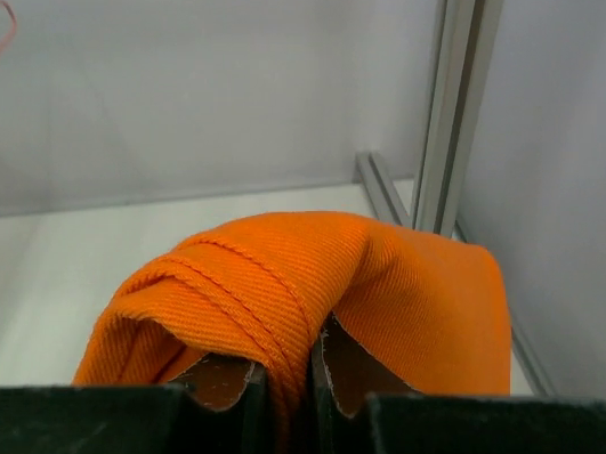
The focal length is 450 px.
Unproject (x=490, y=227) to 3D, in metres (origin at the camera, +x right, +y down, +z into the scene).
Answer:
(0.274, 0.001, 0.651)

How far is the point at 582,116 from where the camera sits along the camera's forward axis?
17.04 inches

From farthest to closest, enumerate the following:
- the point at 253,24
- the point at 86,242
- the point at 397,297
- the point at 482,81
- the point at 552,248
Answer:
1. the point at 86,242
2. the point at 253,24
3. the point at 552,248
4. the point at 482,81
5. the point at 397,297

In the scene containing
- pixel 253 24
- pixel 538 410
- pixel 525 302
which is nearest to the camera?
pixel 538 410

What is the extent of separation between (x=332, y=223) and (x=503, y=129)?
0.545m

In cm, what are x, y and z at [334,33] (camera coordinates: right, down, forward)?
(4.6, -28.1, 65.3)

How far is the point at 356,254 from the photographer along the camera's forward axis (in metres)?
0.118

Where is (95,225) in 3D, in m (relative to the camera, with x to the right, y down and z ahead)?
(-0.346, -0.003, 0.743)

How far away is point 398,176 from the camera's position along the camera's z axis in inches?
32.25

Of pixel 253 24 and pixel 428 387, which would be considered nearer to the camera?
pixel 428 387

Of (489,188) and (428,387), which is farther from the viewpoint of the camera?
(489,188)

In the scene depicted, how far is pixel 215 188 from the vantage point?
0.813m

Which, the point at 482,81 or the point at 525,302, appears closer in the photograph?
the point at 482,81

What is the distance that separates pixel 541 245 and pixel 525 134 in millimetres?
136

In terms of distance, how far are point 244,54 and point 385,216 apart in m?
0.317

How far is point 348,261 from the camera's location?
11.4 centimetres

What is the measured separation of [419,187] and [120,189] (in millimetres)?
549

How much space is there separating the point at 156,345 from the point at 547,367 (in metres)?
0.542

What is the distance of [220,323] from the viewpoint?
0.294ft

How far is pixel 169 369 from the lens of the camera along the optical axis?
0.117 m

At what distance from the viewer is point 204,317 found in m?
0.090

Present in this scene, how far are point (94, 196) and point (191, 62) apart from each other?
0.313 meters

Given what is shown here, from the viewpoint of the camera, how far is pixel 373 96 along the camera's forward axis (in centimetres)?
72.3
